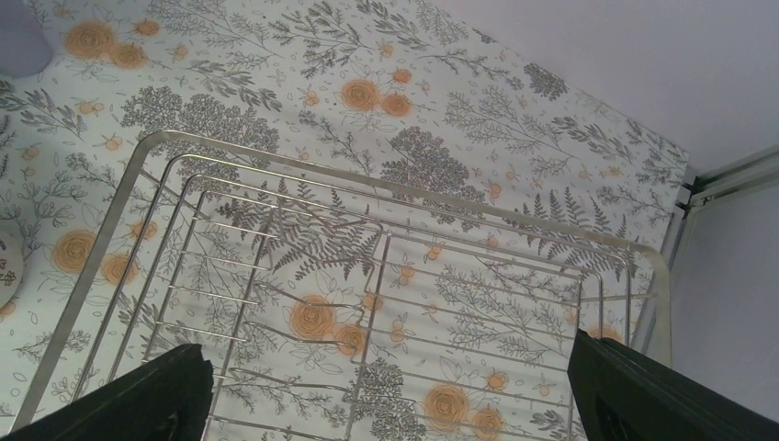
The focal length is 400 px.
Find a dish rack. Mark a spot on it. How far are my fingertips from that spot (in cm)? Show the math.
Where the fingertips would meet: pixel (399, 364), depth ~ 9.5 cm
Dish rack: pixel (382, 302), depth ~ 37.4 cm
Forward = object depth - fingertip depth = 37.4 - 9.5 = 27.9 cm
Right of the fingertips ~ -1.0 cm
Down from the fingertips ~ 4.0 cm
Total distance = sqrt(forward**2 + right**2 + down**2) = sqrt(27.9**2 + (-1.0)**2 + 4.0**2) = 28.2 cm
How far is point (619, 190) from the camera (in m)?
0.447
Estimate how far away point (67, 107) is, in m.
0.377
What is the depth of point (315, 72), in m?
0.429
